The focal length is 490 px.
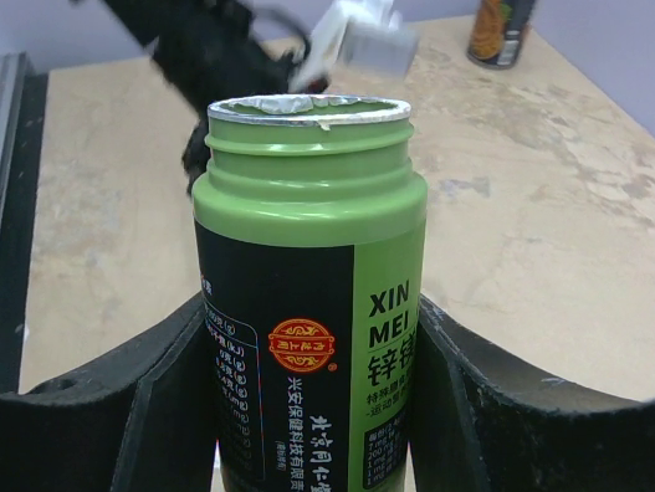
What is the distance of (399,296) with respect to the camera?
0.318 feet

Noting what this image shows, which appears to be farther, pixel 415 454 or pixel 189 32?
pixel 189 32

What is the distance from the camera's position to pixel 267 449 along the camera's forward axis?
0.10 meters

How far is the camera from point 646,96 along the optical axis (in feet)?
1.94

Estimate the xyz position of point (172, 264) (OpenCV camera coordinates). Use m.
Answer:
(-0.143, 0.017, 0.449)

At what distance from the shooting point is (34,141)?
1.821 feet

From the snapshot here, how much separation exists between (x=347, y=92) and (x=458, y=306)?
12.87 inches

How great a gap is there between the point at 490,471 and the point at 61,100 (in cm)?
67.4

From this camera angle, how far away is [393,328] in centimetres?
9.8

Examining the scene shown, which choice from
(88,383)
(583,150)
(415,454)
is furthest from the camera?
(583,150)

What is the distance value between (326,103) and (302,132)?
0.02 m

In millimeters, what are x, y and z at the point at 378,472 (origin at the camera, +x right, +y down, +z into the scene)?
(11, 50, 108)

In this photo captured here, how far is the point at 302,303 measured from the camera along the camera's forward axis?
8.9 cm

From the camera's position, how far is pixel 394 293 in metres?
0.10

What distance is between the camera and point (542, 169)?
0.55m

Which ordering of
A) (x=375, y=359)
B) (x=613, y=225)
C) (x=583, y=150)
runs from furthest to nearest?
(x=583, y=150) > (x=613, y=225) > (x=375, y=359)

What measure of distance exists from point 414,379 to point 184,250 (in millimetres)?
376

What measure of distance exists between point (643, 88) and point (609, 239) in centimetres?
24.0

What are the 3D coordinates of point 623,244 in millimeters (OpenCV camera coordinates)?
(290, -2, 481)

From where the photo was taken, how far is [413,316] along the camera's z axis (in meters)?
0.10

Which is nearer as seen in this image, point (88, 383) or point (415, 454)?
point (88, 383)

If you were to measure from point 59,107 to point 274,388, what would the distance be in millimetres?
623

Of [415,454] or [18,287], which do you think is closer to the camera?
[415,454]
